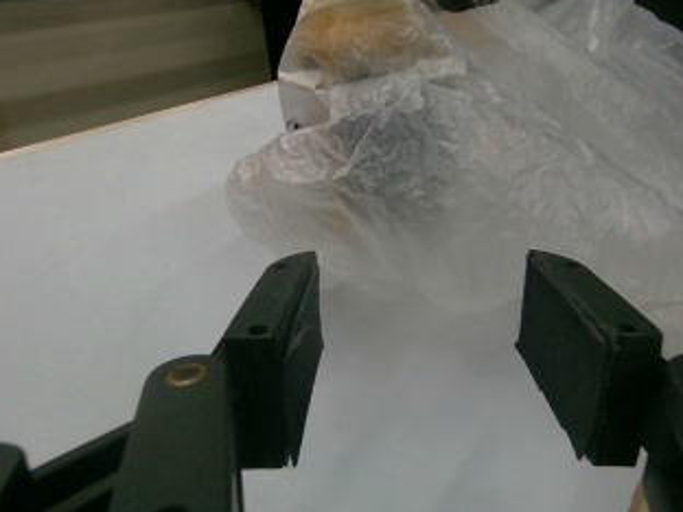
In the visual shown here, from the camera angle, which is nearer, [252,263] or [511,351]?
[511,351]

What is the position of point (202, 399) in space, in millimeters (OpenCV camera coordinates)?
(-19, 19, 65)

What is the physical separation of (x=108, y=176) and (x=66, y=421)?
0.785 ft

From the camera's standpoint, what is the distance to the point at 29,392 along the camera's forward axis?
22.4cm

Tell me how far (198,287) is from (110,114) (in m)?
1.561

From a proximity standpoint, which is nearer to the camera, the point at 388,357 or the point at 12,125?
the point at 388,357

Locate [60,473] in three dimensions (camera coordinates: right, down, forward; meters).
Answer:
(-0.036, 0.028, 0.064)

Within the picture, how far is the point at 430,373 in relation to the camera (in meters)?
0.222

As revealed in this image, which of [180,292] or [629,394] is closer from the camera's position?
[629,394]

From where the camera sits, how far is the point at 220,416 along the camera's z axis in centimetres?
6.1

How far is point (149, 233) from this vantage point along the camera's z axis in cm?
32.7

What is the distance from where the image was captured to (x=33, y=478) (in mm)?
62

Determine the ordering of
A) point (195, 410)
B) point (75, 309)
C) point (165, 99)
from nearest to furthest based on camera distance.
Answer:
1. point (195, 410)
2. point (75, 309)
3. point (165, 99)

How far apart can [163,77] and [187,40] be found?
16.0cm

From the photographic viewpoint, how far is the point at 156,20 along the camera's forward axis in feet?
5.246

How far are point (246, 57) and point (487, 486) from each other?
6.574ft

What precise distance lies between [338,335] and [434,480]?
86 mm

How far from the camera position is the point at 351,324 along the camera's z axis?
0.250 metres

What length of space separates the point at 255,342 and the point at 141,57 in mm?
1790

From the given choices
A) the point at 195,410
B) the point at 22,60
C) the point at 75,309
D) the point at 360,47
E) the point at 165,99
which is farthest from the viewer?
the point at 165,99

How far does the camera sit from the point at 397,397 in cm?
21.2

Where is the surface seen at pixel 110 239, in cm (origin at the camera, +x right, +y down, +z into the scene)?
(-15.0, -1.1, 32.2)

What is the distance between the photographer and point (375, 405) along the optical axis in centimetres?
20.9
